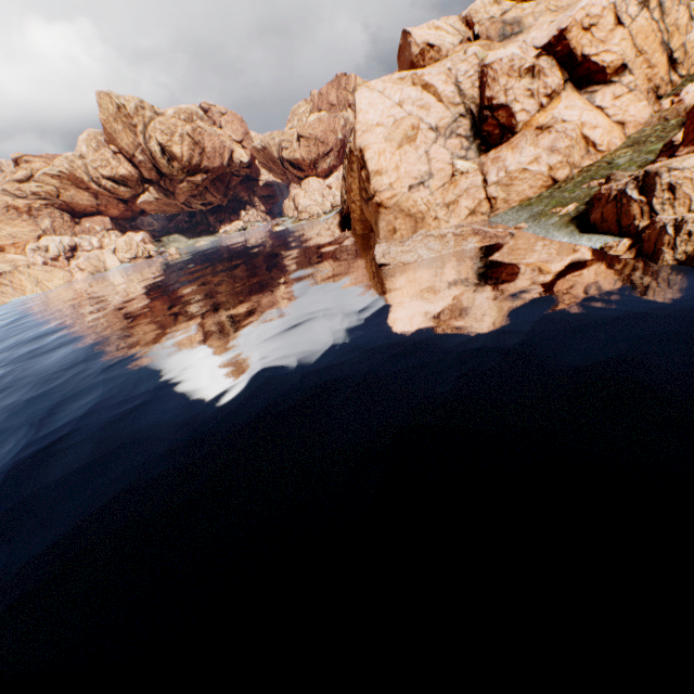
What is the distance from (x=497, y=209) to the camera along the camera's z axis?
41.9 m

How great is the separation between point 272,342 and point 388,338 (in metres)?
8.21

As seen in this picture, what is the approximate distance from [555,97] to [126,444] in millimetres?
57114

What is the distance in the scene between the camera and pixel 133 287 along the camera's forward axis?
62125 mm

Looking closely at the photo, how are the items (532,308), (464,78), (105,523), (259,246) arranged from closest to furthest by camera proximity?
(105,523)
(532,308)
(464,78)
(259,246)

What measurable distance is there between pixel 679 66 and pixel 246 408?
65803 millimetres

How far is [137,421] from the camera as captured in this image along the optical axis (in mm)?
17734

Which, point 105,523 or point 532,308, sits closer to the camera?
point 105,523

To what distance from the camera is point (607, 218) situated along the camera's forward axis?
25.0m

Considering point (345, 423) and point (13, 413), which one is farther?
point (13, 413)

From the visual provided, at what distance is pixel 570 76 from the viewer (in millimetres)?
43812

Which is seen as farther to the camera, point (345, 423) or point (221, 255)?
point (221, 255)

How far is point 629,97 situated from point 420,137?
2465 cm

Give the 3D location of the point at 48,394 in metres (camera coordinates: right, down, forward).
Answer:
(-20.84, 3.29, 24.20)

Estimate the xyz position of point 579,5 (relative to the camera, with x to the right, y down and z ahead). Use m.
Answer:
(27.11, -39.74, 40.44)

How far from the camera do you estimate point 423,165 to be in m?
48.9

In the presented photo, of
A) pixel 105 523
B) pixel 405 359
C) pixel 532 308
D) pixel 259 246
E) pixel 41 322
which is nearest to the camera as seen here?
pixel 105 523

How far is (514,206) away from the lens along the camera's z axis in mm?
40531

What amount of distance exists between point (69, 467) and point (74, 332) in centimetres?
3230

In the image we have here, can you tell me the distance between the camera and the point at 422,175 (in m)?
48.9

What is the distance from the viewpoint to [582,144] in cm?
4009

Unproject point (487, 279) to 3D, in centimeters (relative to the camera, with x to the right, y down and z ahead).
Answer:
(973, -470, 2405)

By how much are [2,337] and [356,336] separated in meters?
55.9
